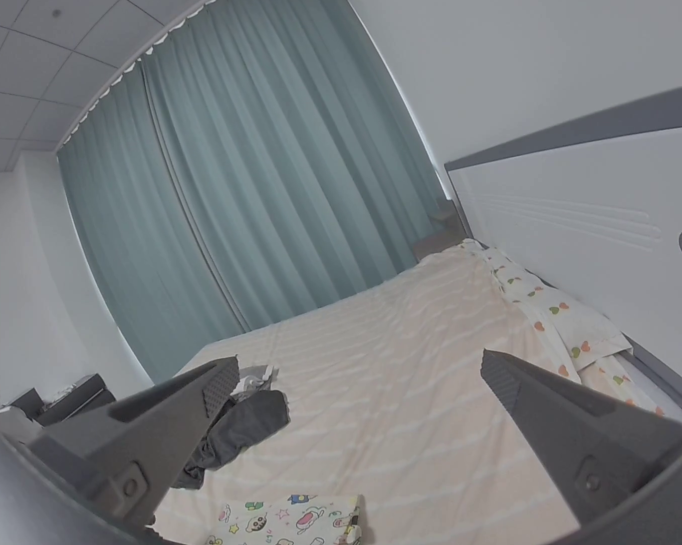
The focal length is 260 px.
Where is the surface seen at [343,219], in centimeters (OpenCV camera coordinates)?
(1.5, -34.5, 167.2)

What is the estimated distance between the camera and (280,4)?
1.24 m

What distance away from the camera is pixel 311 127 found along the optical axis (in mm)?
1508

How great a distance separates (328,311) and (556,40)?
144.1cm

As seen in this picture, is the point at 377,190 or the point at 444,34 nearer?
the point at 444,34

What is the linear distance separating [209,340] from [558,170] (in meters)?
2.42

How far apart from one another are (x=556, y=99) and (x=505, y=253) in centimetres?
69.4

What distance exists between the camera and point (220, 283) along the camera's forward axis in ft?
6.29

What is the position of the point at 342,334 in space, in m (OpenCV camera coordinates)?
(0.005, 0.267, 1.117)

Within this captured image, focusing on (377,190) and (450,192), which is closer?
(450,192)

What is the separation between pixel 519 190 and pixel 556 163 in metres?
0.21

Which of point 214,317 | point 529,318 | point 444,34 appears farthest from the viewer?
point 214,317

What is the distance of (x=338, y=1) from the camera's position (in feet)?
3.96

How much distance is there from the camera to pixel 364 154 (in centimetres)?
154.6

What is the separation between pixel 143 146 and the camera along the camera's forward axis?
1.67m

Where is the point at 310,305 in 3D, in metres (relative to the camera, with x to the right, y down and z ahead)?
(-0.217, 0.237, 1.858)

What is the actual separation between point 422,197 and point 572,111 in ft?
4.48

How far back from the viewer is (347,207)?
164.6 cm

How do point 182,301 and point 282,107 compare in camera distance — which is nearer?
point 282,107

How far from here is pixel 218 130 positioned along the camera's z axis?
1571 mm

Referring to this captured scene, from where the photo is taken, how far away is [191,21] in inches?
51.98

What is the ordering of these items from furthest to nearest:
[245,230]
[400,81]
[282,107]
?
1. [245,230]
2. [282,107]
3. [400,81]

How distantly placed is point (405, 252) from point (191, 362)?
5.420 ft
